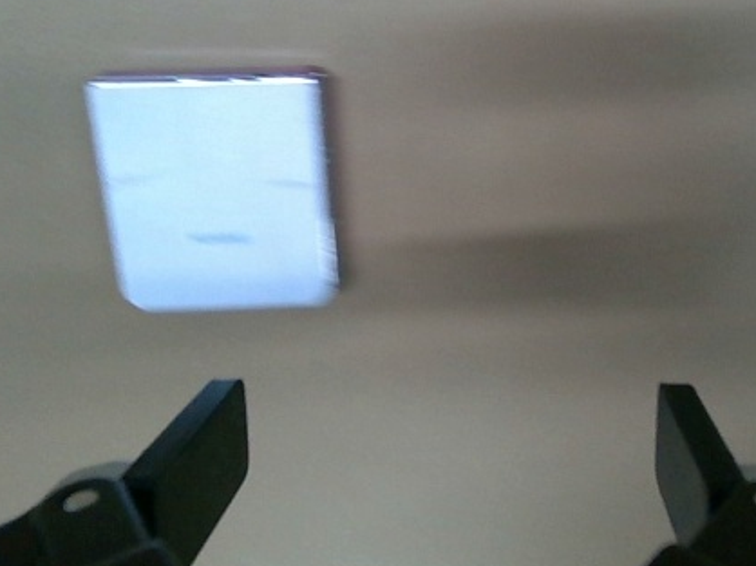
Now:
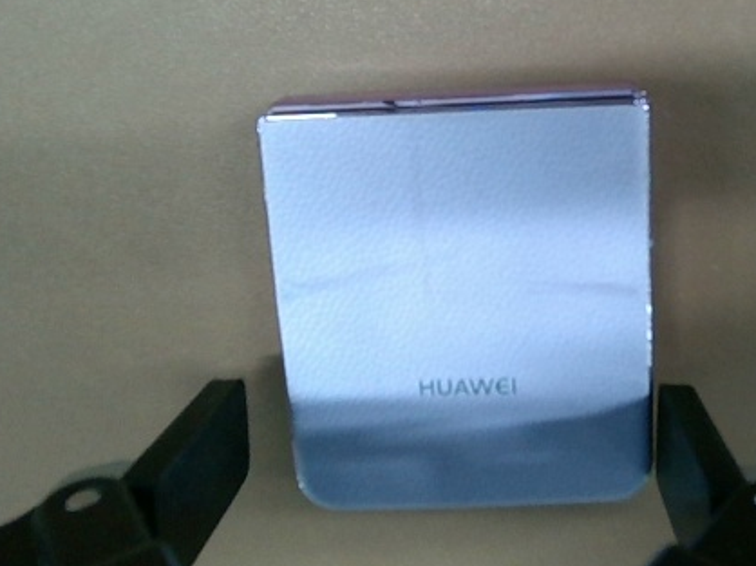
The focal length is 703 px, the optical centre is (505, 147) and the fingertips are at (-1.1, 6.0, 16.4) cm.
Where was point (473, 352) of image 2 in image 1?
[223, 219]
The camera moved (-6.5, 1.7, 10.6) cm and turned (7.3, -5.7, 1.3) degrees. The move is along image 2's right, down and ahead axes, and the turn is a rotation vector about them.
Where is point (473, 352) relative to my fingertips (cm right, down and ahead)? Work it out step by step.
Same point in image 1: (223, 219)
Lens distortion: small
Without the rotation = (223, 219) rotated by (-7.3, 5.7, -1.3) degrees = (299, 313)
Parallax in x = 299 − 473 = -174 px
Pixels from centre = 299 − 505 = -206 px
Depth = (focal length × move right − pixels from centre × move ahead) / parallax = (703 × (-6.5) − (-206) × 10.6) / (-174) = (-4569.5 − (-2183.6)) / (-174) = -2385.9 / (-174) = 13.7 cm
Right of the camera = (x − centre x) × depth / focal length = (473 − 505) × 13.7 / 703 = -0.6 cm
Down from the camera = (y − centre y) × depth / focal length = (352 − 147) × 13.7 / 703 = 4.0 cm
From the fingertips = (right, down, depth) − fingertips = (-0.6, 4.0, 13.7) − (-1.1, 6.0, 16.4) = (0.5, -2.0, -2.7) cm
Between the fingers? no
